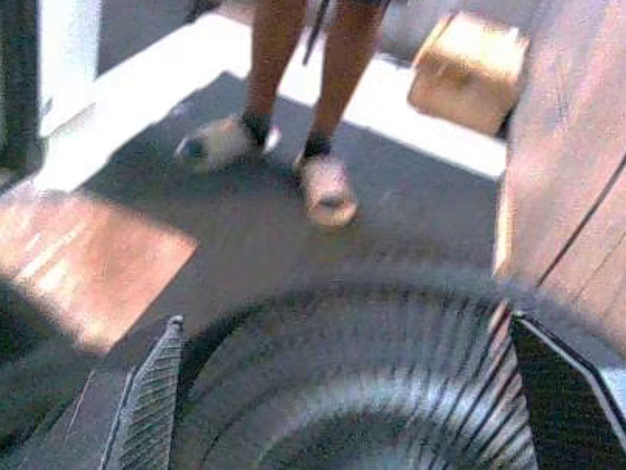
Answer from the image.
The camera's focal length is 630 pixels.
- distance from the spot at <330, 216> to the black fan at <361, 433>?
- 1035 millimetres
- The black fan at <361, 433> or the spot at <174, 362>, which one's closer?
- the spot at <174, 362>
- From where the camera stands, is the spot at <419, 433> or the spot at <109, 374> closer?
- the spot at <109, 374>
